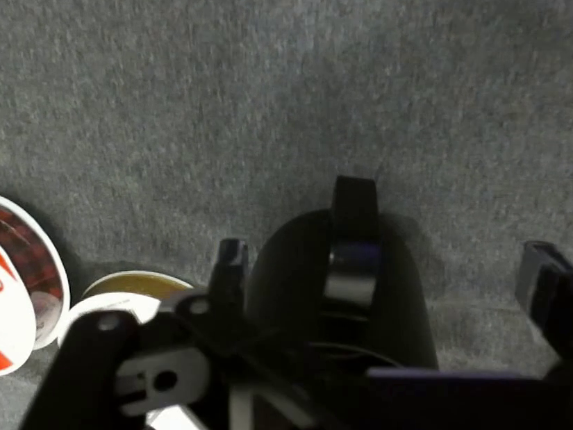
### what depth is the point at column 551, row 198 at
Its depth is about 0.235 m.

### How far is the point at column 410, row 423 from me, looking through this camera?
The point at column 410, row 423 sits about 0.075 m away.

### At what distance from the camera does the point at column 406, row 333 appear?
Depth: 0.182 m.

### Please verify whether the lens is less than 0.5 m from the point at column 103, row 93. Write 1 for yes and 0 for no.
1

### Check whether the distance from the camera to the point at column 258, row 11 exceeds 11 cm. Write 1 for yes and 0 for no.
1

